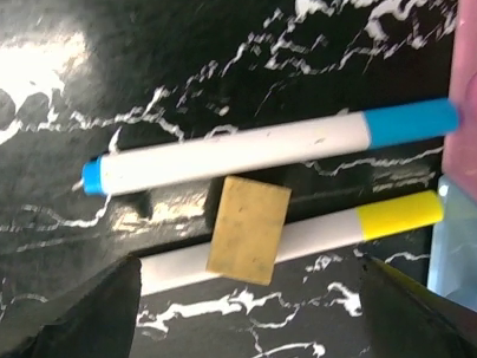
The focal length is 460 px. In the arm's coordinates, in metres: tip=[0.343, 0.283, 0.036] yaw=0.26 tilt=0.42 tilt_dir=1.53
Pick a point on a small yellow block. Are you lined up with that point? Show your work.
Small yellow block: pixel (252, 213)
Going straight down, the gripper lands at: (245, 261)
Offset right in the image ≈ 0.003 m
Offset up in the image ≈ 0.015 m
Image right, in the arm's axes = (cos(yaw), sin(yaw)) = (cos(0.26), sin(0.26)) = (0.966, 0.257)
Image up, in the arm's axes = (-sin(yaw), cos(yaw)) = (-0.257, 0.966)
Move = offset right × image right + offset up × image up = 0.003 × (0.966, 0.257) + 0.015 × (-0.257, 0.966) = (-0.001, 0.015) m
Target = tip + move = (0.343, 0.283) + (-0.001, 0.015) = (0.342, 0.298) m
Distance to move = √((-0.001)² + 0.015²) = 0.015 m
Lined up (within 0.02 m)? 0.015 < 0.02, so yes
